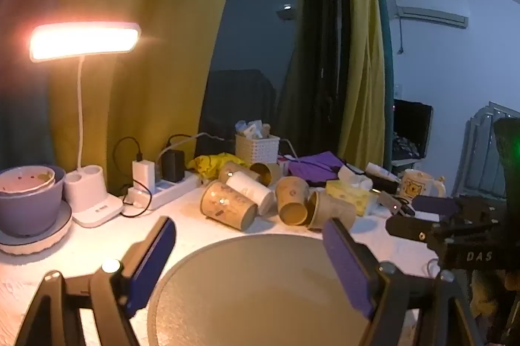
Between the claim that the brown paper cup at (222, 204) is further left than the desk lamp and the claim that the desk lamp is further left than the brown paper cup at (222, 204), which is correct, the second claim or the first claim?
the second claim
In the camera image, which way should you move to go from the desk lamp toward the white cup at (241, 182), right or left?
right
